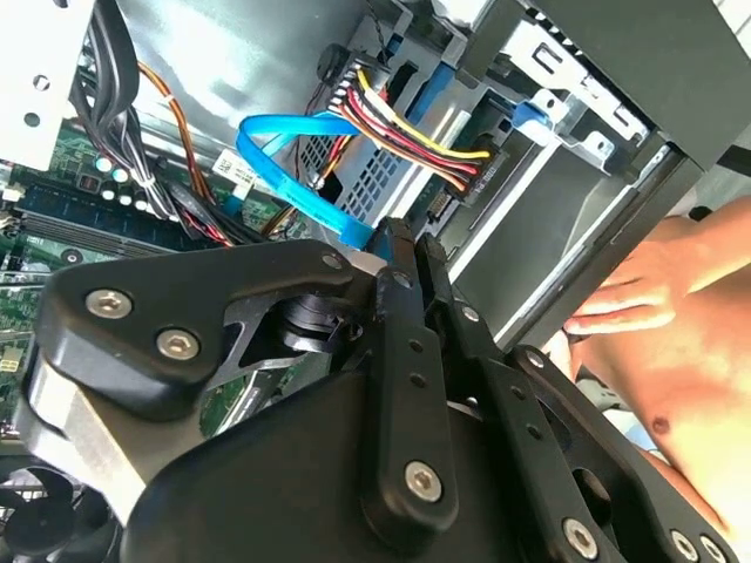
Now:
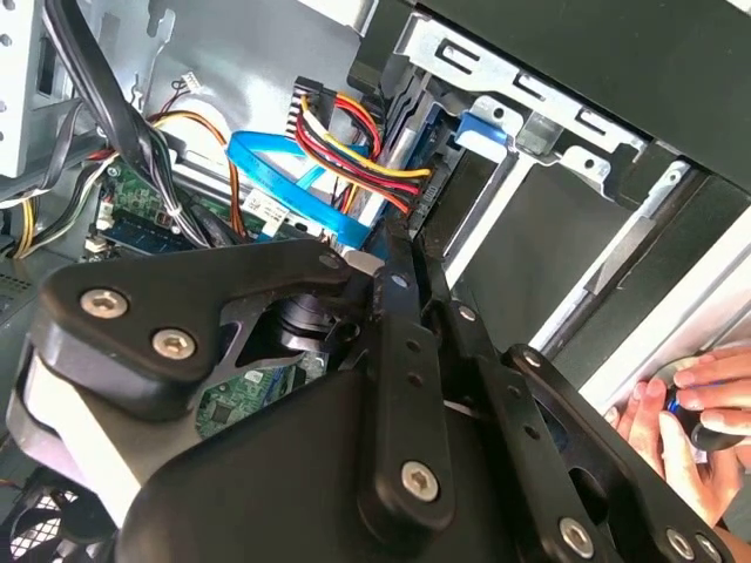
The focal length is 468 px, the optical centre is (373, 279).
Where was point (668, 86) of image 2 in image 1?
[680, 91]
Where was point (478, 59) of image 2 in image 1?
[561, 61]
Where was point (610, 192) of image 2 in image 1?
[610, 168]
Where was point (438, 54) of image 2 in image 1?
[533, 55]
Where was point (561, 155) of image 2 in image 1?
[583, 138]
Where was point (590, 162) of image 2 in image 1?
[601, 144]
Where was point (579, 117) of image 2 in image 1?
[615, 112]
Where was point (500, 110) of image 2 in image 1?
[552, 101]
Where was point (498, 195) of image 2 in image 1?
[527, 171]
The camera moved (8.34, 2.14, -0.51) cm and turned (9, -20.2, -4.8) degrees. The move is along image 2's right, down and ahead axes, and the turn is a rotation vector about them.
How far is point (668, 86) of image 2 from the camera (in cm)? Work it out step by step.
Match in image 1: (680, 91)
Lens distortion: small
Corrected for the turn = (680, 91) rotated by (-9, 20.2, 4.8) degrees = (991, 159)
Disparity in x = 991 - 668 = 323 px
Pixels from centre = 991 - 373 = 618 px
Depth = (focal length * move right - pixels from centre * move ahead) / disparity = (468 * 8.34 - 618 * (-0.51)) / 323 = (3903.12 - (-315.18)) / 323 = 4218.3 / 323 = 13.1 cm
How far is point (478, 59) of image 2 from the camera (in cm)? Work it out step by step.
Match in image 1: (561, 61)
Lens distortion: small
Corrected for the turn = (561, 61) rotated by (-9, 20.2, 4.8) degrees = (793, 131)
Disparity in x = 793 - 478 = 315 px
Pixels from centre = 793 - 373 = 420 px
Depth = (focal length * move right - pixels from centre * move ahead) / disparity = (468 * 8.34 - 420 * (-0.51)) / 315 = (3903.12 - (-214.2)) / 315 = 4117.32 / 315 = 13.1 cm
